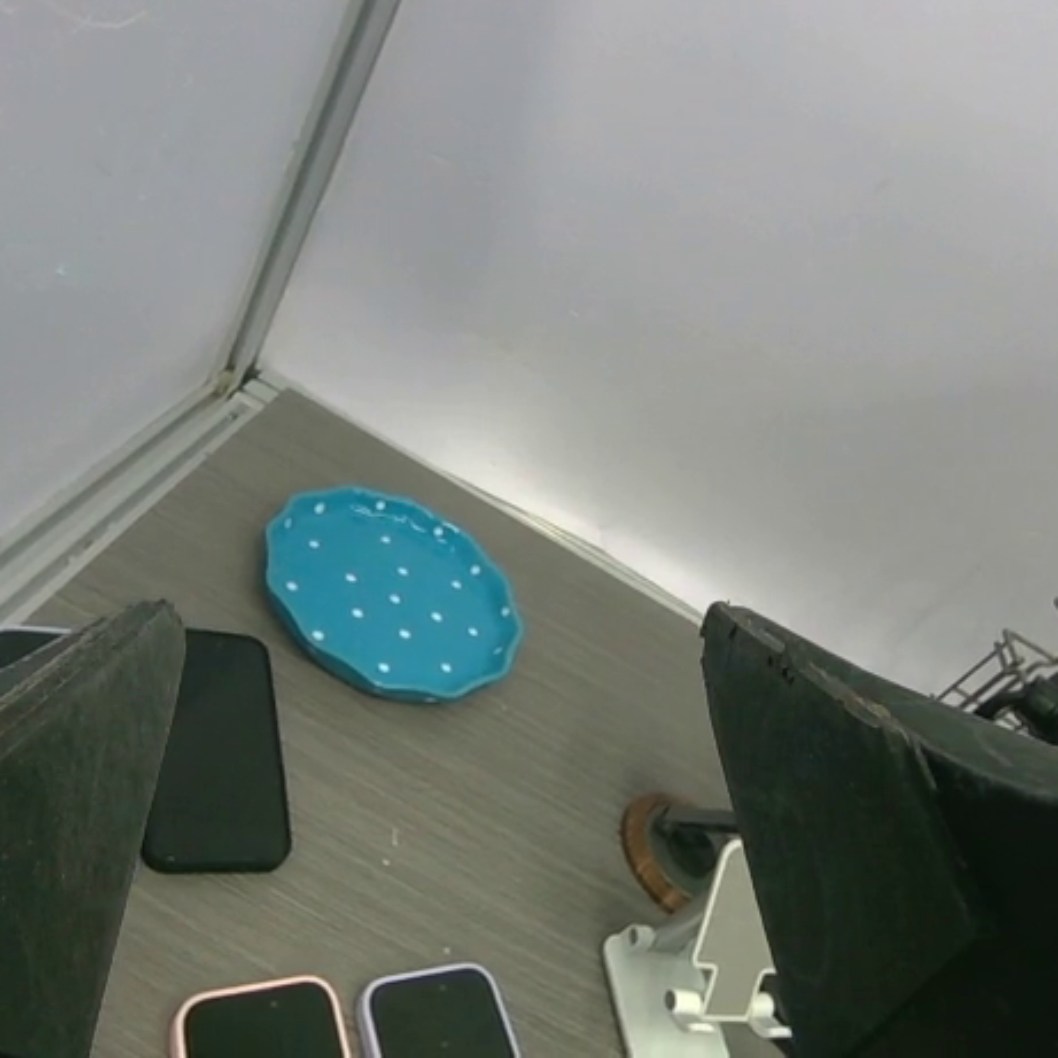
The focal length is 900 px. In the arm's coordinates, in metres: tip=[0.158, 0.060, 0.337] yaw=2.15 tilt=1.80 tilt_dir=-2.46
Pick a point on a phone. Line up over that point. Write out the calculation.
Phone: at (446, 1010)
Spot straight below the gripper: below the image
Gap right in the image ≈ 0.148 m
Gap up in the image ≈ 0.098 m
Image right, in the arm's axes = (cos(yaw), sin(yaw)) = (cos(2.15), sin(2.15)) = (-0.547, 0.837)
Image up, in the arm's axes = (-sin(yaw), cos(yaw)) = (-0.837, -0.547)
Move = gap right × image right + gap up × image up = 0.148 × (-0.547, 0.837) + 0.098 × (-0.837, -0.547) = (-0.163, 0.070) m
Target = tip + move = (0.158, 0.060) + (-0.163, 0.070) = (-0.005, 0.130) m
Distance to move = √((-0.163)² + 0.070²) = 0.177 m
Already lined up (within 0.02 m)? 0.177 ≥ 0.02, so no
